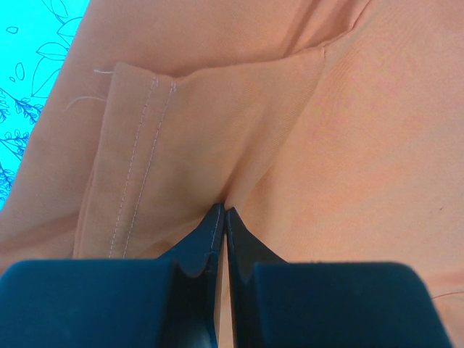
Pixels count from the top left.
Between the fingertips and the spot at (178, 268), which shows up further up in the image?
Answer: the fingertips
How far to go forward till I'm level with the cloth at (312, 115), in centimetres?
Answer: 2.9
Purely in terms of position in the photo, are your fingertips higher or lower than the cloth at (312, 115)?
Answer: lower
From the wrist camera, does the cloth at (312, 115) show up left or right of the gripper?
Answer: right
